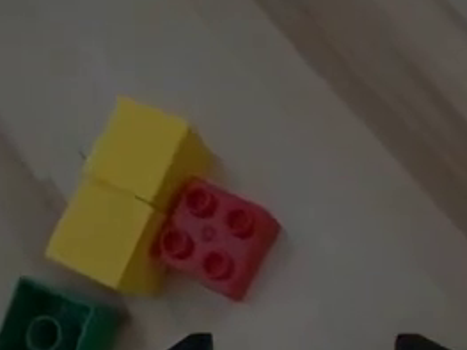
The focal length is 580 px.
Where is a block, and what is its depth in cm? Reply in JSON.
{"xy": [219, 233], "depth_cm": 19.4}
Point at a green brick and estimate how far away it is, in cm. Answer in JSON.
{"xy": [57, 333], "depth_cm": 20.4}
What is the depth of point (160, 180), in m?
0.19
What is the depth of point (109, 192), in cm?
19.2
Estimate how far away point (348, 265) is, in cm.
20.1
